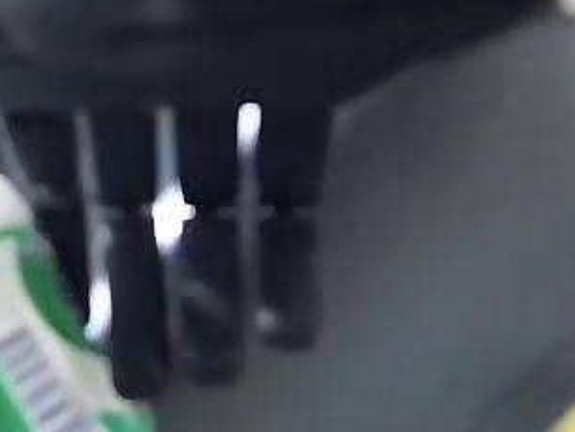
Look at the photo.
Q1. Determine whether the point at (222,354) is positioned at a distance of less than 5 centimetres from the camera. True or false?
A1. False.

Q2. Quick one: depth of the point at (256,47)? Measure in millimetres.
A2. 63 millimetres.

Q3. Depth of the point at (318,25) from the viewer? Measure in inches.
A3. 2.4 inches.

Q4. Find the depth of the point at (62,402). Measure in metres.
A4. 0.117 metres.

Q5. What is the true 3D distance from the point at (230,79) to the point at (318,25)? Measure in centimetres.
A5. 1.3 centimetres.

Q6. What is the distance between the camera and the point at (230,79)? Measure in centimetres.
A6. 6.8 centimetres.

